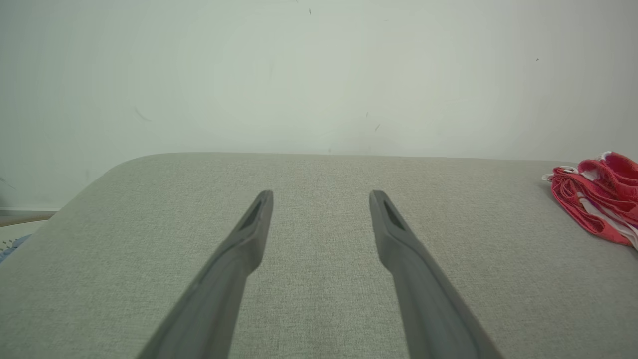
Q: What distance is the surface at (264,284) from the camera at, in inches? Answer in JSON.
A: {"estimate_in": 8.8}
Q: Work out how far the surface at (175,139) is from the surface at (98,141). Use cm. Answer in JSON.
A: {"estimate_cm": 19.0}
